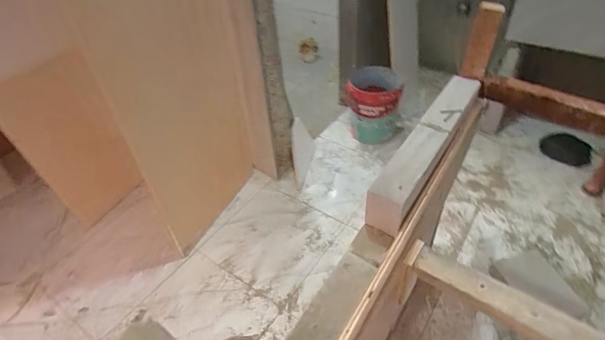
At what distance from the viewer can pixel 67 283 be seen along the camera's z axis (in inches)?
62.62

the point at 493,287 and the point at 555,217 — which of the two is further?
the point at 555,217

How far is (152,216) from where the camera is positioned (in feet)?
5.69

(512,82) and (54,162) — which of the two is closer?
(512,82)

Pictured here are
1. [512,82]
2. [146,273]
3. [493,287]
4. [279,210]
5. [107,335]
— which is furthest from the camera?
[279,210]

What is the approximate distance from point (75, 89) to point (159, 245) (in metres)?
0.74

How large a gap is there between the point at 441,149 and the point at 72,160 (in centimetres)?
164.5

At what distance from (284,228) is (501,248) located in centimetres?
94.1

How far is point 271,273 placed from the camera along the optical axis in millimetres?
1561

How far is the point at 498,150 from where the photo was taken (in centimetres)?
194.2

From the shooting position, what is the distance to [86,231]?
1.73 m

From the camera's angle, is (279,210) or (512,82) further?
(279,210)

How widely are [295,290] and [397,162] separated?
91.9cm

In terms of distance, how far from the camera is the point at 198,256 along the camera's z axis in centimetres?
162.4

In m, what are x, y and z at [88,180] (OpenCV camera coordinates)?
(-1.001, 0.048, 1.783)

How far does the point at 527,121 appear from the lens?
6.435 feet

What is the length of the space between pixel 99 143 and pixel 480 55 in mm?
1581

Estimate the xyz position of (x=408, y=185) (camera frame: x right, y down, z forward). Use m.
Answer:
(0.205, 0.028, 0.711)

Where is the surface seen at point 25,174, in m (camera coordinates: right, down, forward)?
(-1.242, 0.016, 1.713)

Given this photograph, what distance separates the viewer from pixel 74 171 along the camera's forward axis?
176.2cm

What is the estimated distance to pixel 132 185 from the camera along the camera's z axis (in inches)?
70.87

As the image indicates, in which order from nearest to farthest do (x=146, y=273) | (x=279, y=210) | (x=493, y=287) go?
(x=493, y=287) → (x=146, y=273) → (x=279, y=210)

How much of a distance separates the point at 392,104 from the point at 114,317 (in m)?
1.52
